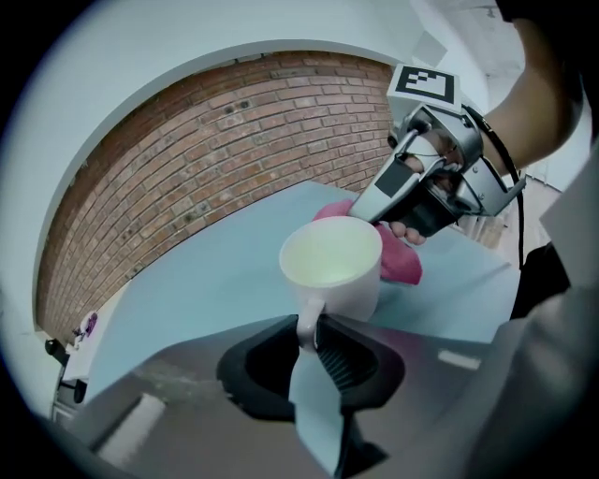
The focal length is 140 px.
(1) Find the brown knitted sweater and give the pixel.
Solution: There isn't a brown knitted sweater in this view.
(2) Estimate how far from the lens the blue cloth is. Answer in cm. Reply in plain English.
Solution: I can't spot any blue cloth.
(3) Locate the cloth and estimate the distance from the camera (cm).
Solution: x=401, y=258, 11.9 cm
(4) What's the as-the-crow-flies distance from the spot at pixel x=285, y=132 to the spot at pixel x=393, y=188, in cm? Reply in plain English.
Solution: The 3D distance between the spot at pixel x=285, y=132 and the spot at pixel x=393, y=188 comes to 66.0 cm.
